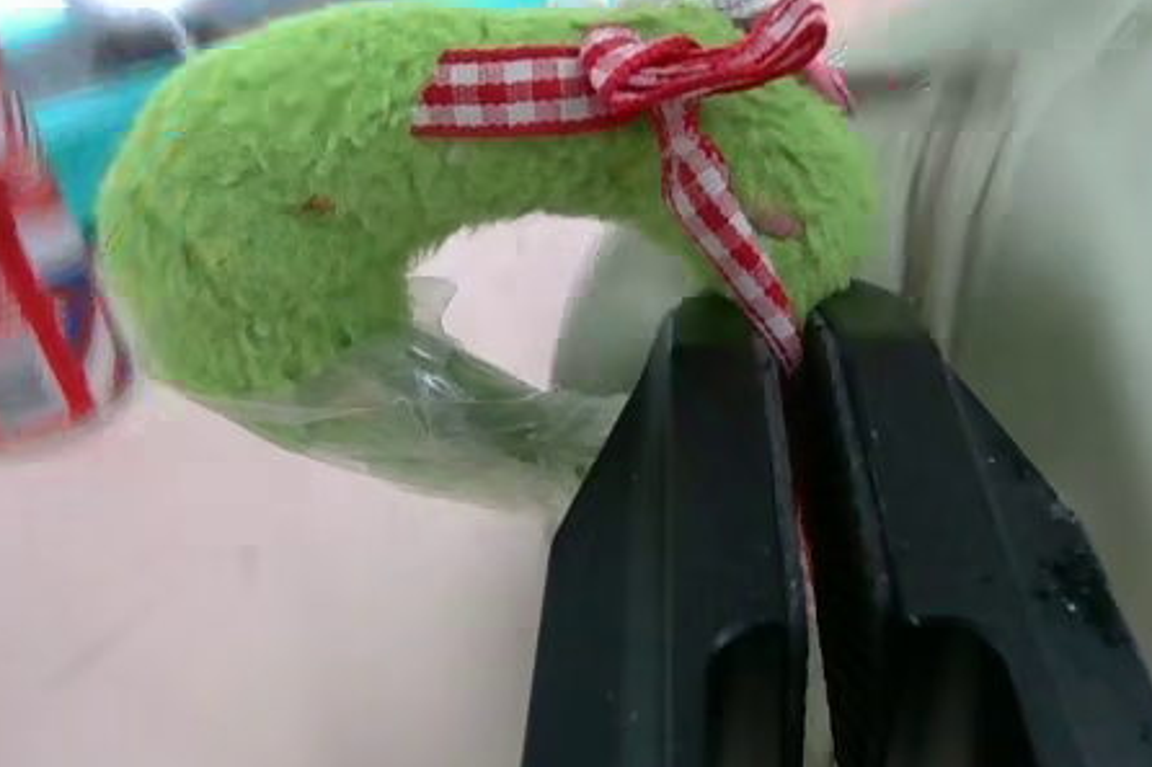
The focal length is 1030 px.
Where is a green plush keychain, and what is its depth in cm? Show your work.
Position in the image: (334, 140)
Endpoints: (99, 215), (867, 163)
Size in the image = sqrt((867 - 99)^2 + (215 - 163)^2) = 770 px
Physical size ≈ 6.6 cm
Distance from the camera = focal length * physical size / size in the image = 1030 * 6.6 / 770 = 8.8 cm
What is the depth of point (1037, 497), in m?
0.066
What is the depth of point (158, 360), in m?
0.091
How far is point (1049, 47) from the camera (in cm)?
12.4
